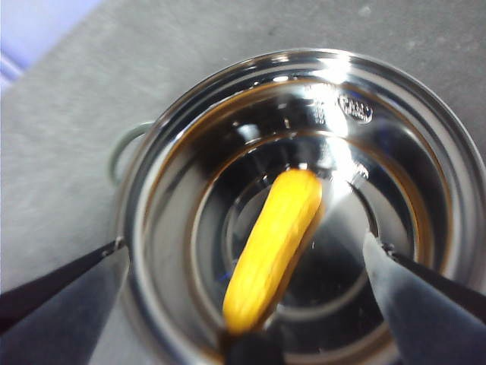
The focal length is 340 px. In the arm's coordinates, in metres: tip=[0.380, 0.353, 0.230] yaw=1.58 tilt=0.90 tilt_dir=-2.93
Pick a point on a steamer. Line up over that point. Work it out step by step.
Steamer: at (190, 137)
Going straight down, the gripper lands at: (295, 310)
Error right in the picture ≈ -0.067 m
Error up in the picture ≈ 0.118 m
Picture right, in the arm's axes = (cos(yaw), sin(yaw)) = (cos(1.58), sin(1.58)) = (-0.009, 1.000)
Picture up, in the arm's axes = (-sin(yaw), cos(yaw)) = (-1.000, -0.009)
Move = error right × picture right + error up × picture up = -0.067 × (-0.009, 1.000) + 0.118 × (-1.000, -0.009) = (-0.117, -0.068) m
New position = tip + move = (0.380, 0.353) + (-0.117, -0.068) = (0.263, 0.285) m
Distance to move = √((-0.117)² + (-0.068)²) = 0.135 m
Lined up already (within 0.02 m)? 0.135 ≥ 0.02, so no
